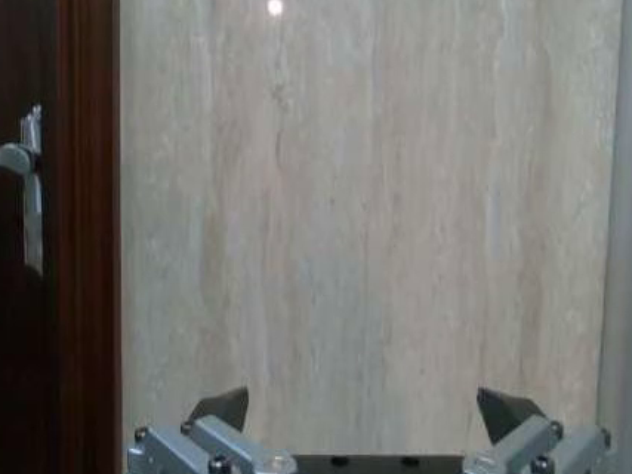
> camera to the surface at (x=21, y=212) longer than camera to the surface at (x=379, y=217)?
yes
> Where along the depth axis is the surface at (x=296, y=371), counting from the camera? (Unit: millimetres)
approx. 477 mm
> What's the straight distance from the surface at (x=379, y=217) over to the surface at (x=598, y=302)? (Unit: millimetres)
approx. 248 mm
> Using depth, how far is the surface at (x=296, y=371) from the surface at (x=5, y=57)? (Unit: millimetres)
approx. 415 mm
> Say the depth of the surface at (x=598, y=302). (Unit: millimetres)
approx. 490 mm
